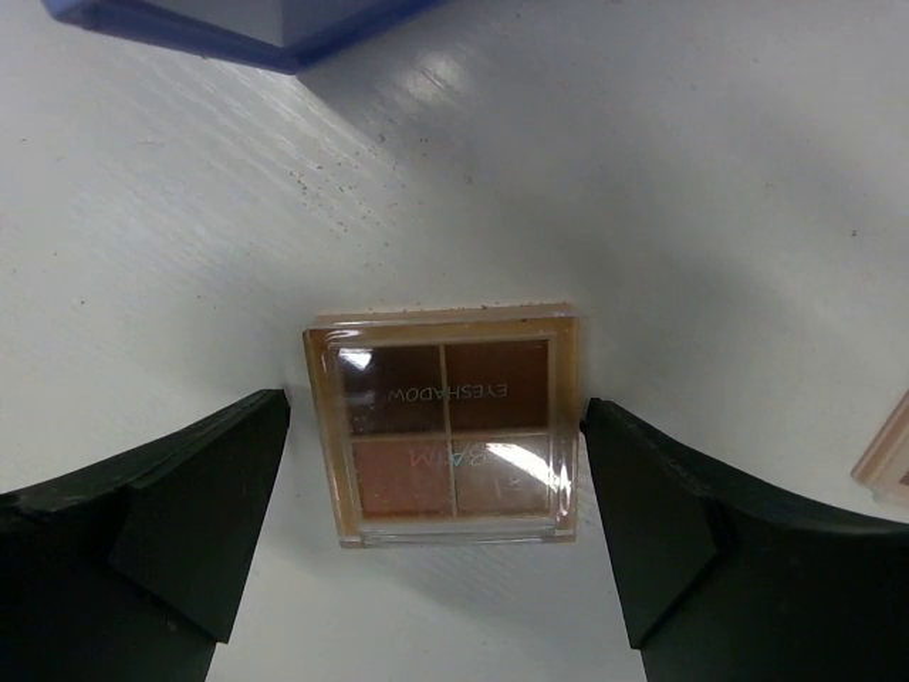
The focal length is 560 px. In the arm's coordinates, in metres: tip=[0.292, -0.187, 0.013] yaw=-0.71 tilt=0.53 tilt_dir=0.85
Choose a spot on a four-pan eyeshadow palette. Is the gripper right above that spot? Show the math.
Four-pan eyeshadow palette: at (449, 408)
Going straight down, the gripper lands at: (431, 408)
Offset right in the image ≈ 0.004 m
Offset up in the image ≈ 0.001 m
Image right, in the arm's axes = (cos(yaw), sin(yaw)) = (cos(-0.71), sin(-0.71)) = (0.758, -0.652)
Image up, in the arm's axes = (-sin(yaw), cos(yaw)) = (0.652, 0.758)
Move = offset right × image right + offset up × image up = 0.004 × (0.758, -0.652) + 0.001 × (0.652, 0.758) = (0.004, -0.002) m
New position = tip + move = (0.292, -0.187) + (0.004, -0.002) = (0.296, -0.189) m
Length of the move = √(0.004² + (-0.002)²) = 0.004 m
Lined up (within 0.02 m)? 0.004 < 0.02, so yes
